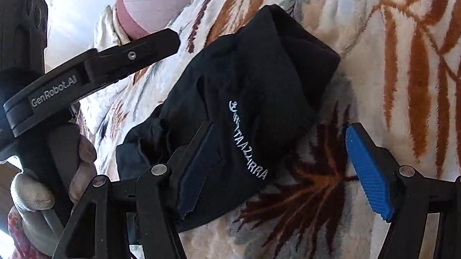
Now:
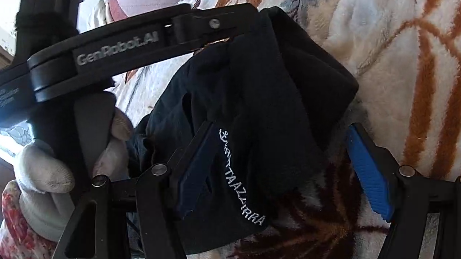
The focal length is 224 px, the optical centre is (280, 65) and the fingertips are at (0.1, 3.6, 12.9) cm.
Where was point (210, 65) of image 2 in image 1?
[222, 51]
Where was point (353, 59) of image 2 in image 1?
[338, 42]
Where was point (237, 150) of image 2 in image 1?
[245, 116]
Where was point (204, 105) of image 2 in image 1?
[216, 85]
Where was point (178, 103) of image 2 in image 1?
[192, 86]
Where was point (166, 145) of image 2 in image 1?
[181, 123]
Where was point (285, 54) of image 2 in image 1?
[285, 39]
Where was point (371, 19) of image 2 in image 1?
[351, 9]
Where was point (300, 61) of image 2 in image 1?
[295, 45]
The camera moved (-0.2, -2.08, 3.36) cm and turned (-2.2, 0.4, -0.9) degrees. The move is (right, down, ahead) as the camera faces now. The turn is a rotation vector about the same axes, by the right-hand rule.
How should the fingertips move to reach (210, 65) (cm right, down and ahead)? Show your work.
Same point in image 1: (222, 51)
Lens distortion: small
Without the rotation = (222, 51) rotated by (2.2, -0.4, 0.9) degrees = (220, 41)
Disparity in y = 41 − 65 = -24 px
Pixels from centre = 41 − 65 = -24 px
Depth = (focal length × move down − pixels from centre × move ahead) ÷ disparity = (224 × (-2.08) − (-24) × 3.36) ÷ (-24) = (-465.92 − (-80.64)) ÷ (-24) = -385.28 ÷ (-24) = 16.1 cm
Right of the camera = (x − centre x) × depth ÷ focal length = (210 − 280) × 16.1 ÷ 224 = -5.0 cm
Down from the camera = (y − centre y) × depth ÷ focal length = (65 − 65) × 16.1 ÷ 224 = 0.0 cm
Offset = (right, down, depth) − fingertips = (-5.0, 0.0, 16.1) − (0.1, 3.6, 12.9) = (-5.1, -3.6, 3.2) cm
Between the fingers? no
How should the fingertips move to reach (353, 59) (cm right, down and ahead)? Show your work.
Same point in image 1: (338, 42)
Lens distortion: small
Without the rotation = (338, 42) rotated by (2.2, -0.4, 0.9) degrees = (337, 34)
Disparity in y = 34 − 59 = -25 px
Pixels from centre = 34 − 65 = -31 px
Depth = (focal length × move down − pixels from centre × move ahead) ÷ disparity = (224 × (-2.08) − (-31) × 3.36) ÷ (-25) = (-465.92 − (-104.16)) ÷ (-25) = -361.76 ÷ (-25) = 14.5 cm
Right of the camera ≈ 4.9 cm
Down from the camera ≈ -0.4 cm
Offset = (right, down, depth) − fingertips = (4.9, -0.4, 14.5) − (0.1, 3.6, 12.9) = (4.8, -4.0, 1.6) cm
Between the fingers? no
